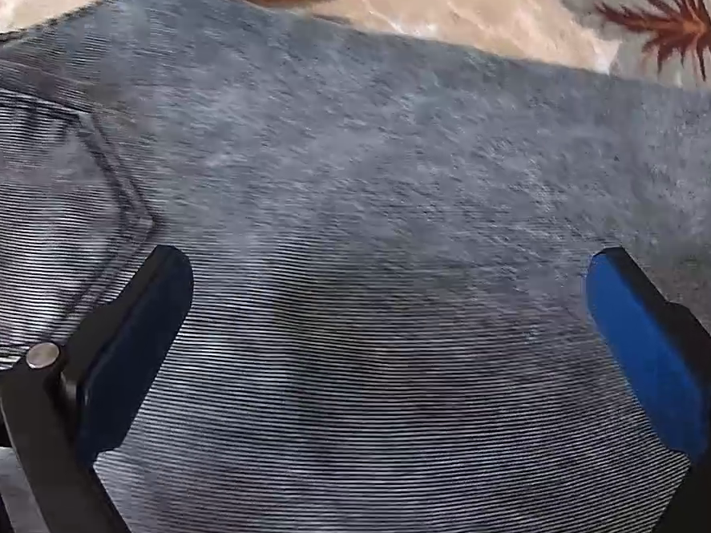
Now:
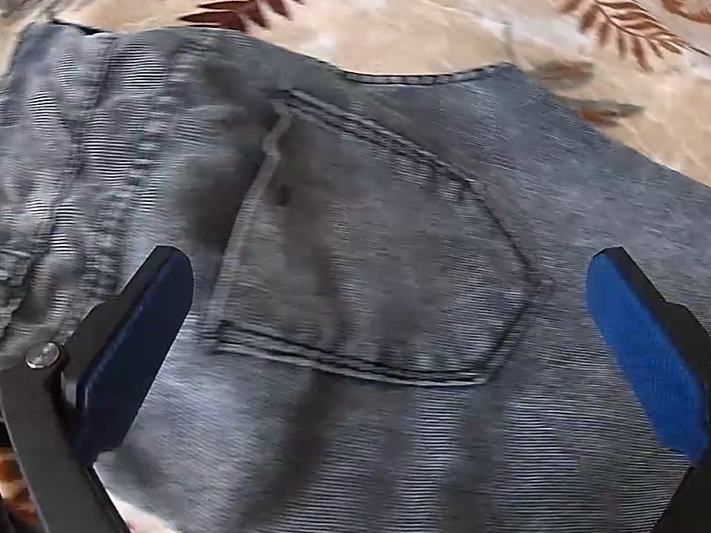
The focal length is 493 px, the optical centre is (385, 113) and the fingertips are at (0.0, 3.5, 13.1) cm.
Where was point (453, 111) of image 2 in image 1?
[89, 39]
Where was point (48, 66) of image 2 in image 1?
out of view
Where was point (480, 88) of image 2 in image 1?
[126, 4]
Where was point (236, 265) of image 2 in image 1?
out of view
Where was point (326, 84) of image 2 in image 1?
out of view
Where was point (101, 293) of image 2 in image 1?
out of view
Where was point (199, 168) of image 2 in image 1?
out of view
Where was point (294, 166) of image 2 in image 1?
out of view
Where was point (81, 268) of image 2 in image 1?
out of view
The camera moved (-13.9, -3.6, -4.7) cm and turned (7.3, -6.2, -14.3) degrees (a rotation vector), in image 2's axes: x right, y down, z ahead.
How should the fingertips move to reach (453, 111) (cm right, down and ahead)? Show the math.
Match in image 1: (89, 39)
Lens distortion: too large to triangulate
Depth by eye ≈ 25.6 cm
Right of the camera = (x - centre x) * depth / focal length = (453 - 385) * 25.6 / 493 = 3.5 cm
Down from the camera = (y - centre y) * depth / focal length = (111 - 113) * 25.6 / 493 = -0.1 cm
Offset = (right, down, depth) - fingertips = (3.5, -0.1, 25.6) - (0.0, 3.5, 13.1) = (3.5, -3.6, 12.5) cm
Between the fingers? no
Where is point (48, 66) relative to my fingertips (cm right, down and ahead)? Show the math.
Match in image 1: out of view, so can't triangulate
Depth by eye ≈ 19.1 cm
Right of the camera ≈ -15.8 cm
Down from the camera ≈ -2.2 cm
Offset = (right, down, depth) - fingertips = (-15.8, -2.2, 19.1) - (0.0, 3.5, 13.1) = (-15.8, -5.7, 6.0) cm
Between the fingers? no
